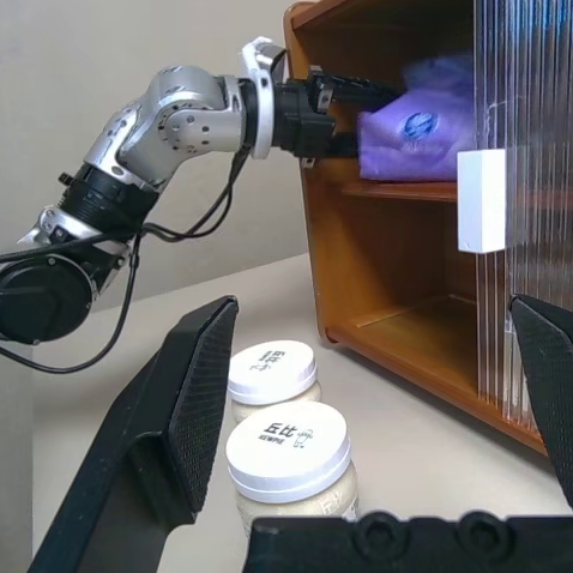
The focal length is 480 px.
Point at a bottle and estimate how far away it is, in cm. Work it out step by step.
Location: (289, 453)
Edge pixels: (230, 474), (350, 456)
Span in pixels = sqrt((350 - 230)^2 + (474 - 456)^2) = 121 px
Physical span: about 4.9 cm
Depth = focal length * physical span / span in pixels = 480 * 4.9 / 121 = 19.4 cm
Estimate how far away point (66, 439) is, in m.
0.38
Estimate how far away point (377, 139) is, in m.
0.35
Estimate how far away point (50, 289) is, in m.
0.33
